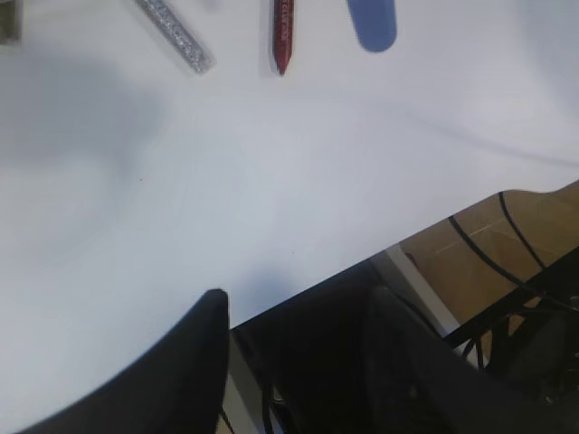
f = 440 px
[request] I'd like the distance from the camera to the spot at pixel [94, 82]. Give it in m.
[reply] 0.302 m.
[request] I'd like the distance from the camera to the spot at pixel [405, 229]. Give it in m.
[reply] 0.371 m.
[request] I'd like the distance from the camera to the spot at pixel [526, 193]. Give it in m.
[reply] 0.392 m.
